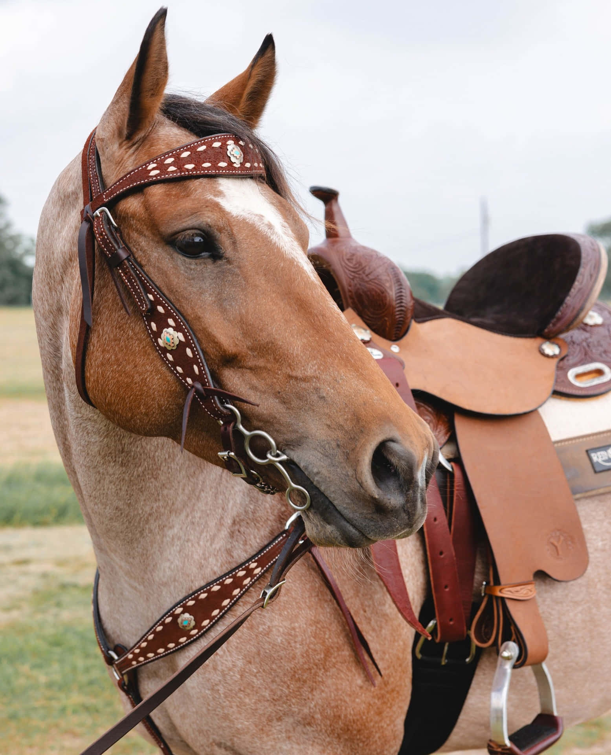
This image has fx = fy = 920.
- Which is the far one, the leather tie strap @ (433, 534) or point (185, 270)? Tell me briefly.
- The leather tie strap @ (433, 534) lies farther out.
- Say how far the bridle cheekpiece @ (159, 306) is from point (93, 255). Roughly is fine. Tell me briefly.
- Best guess: 12 centimetres.
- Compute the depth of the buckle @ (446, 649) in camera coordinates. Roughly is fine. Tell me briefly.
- It's 134 centimetres away.
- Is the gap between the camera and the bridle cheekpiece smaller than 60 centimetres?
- nope
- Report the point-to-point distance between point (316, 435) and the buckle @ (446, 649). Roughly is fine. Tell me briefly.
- My estimate is 48 centimetres.
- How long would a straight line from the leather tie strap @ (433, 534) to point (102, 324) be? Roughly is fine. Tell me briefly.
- It's about 55 centimetres.
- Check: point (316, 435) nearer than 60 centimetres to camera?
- nope
